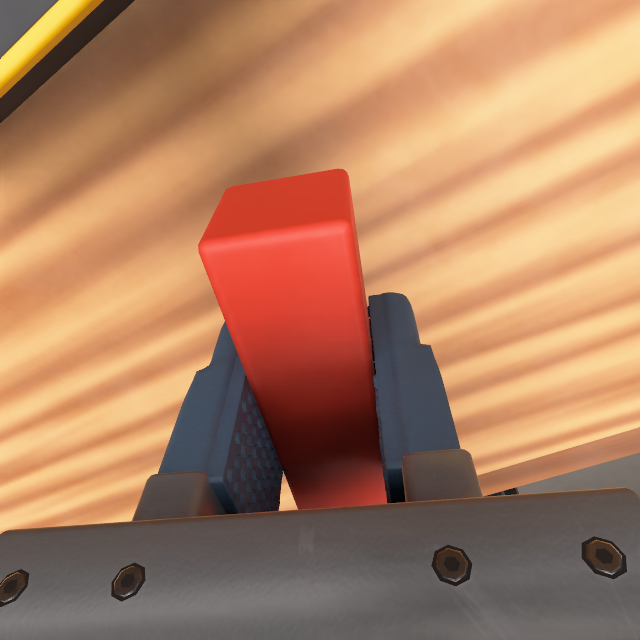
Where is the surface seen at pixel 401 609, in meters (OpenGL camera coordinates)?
(0.010, -0.034, -0.053)

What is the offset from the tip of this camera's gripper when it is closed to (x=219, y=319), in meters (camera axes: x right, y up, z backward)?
(-0.053, 0.010, -0.098)

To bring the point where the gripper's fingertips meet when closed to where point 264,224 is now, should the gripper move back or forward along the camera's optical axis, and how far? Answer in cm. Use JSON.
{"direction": "back", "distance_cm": 5.1}

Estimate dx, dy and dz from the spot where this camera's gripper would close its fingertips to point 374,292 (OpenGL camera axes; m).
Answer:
(0.025, 0.023, -0.086)

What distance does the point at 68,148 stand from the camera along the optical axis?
178 mm

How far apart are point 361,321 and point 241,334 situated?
2.4 cm

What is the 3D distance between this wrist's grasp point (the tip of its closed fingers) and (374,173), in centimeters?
8.8

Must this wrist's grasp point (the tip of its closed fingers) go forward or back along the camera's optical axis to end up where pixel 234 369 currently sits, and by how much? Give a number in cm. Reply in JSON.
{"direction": "back", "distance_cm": 2.8}

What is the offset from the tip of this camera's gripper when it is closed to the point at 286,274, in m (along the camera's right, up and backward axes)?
(-0.008, 0.018, 0.049)

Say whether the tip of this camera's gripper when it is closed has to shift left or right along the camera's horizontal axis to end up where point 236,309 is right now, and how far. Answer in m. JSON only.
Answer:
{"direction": "left", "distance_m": 0.018}

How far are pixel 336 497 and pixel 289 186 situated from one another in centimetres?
8.5

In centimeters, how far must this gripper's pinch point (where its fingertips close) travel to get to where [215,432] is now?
4.9

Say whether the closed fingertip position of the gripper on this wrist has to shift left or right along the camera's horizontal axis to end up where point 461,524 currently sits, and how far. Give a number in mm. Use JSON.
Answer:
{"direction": "right", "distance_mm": 17}

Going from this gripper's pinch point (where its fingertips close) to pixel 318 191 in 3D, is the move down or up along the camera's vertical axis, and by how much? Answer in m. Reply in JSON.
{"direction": "up", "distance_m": 0.035}

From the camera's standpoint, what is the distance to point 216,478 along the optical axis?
8.1 cm

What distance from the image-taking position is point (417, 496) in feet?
0.228

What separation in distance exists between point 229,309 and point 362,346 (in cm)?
2.8

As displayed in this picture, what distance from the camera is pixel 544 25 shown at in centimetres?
15.0

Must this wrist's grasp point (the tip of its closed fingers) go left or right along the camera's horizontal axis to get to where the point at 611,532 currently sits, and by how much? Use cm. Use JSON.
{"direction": "right", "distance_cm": 3.5}

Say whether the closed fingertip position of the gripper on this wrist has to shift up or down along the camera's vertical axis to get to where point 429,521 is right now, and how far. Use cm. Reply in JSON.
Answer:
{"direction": "down", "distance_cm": 1.7}
